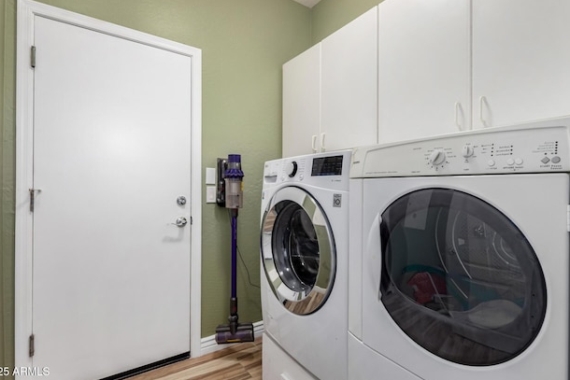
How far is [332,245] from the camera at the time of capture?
111cm

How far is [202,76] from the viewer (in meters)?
1.90

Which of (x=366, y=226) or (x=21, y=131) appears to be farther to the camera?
(x=21, y=131)

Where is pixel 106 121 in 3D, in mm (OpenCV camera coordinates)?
(-1040, -399, 1569)

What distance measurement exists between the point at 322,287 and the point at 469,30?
1165mm

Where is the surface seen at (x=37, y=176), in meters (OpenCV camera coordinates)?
(-1.29, -0.07, 1.39)

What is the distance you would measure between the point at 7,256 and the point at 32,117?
0.71m

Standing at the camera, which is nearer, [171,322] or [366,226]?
[366,226]

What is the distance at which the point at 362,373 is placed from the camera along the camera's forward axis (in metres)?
0.99

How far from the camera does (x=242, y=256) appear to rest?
2.08 metres

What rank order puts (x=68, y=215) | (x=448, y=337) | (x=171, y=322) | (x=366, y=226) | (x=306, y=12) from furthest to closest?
(x=306, y=12), (x=171, y=322), (x=68, y=215), (x=366, y=226), (x=448, y=337)

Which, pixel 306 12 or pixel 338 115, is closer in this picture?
pixel 338 115

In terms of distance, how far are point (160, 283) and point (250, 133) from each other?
4.04 ft

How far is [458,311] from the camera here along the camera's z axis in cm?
78

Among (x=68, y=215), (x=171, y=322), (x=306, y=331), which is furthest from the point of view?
(x=171, y=322)

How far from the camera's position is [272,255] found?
4.84 feet

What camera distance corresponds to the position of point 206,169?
1.92 m

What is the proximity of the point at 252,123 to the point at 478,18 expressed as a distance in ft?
4.85

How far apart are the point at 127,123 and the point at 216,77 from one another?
2.29ft

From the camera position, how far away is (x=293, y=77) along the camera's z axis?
2011 mm

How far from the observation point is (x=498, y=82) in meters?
0.98

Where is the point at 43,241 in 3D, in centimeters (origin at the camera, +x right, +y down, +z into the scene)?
(-127, 27, 141)

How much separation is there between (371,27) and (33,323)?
233 centimetres
